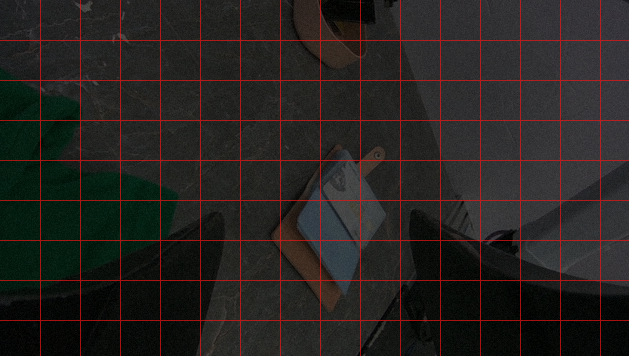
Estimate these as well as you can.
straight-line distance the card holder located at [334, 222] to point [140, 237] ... 18.2 centimeters
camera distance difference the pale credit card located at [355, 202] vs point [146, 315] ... 27.0 centimeters
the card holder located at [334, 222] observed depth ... 32.4 centimeters
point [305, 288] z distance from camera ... 29.4 centimeters
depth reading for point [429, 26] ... 66.8 centimeters
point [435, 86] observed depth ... 69.5 centimeters
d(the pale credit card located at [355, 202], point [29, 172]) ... 26.9 centimeters
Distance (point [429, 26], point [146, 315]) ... 73.8 centimeters
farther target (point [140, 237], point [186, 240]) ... point [140, 237]
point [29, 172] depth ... 15.6 centimeters
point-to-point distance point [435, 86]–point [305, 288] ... 56.7 centimeters
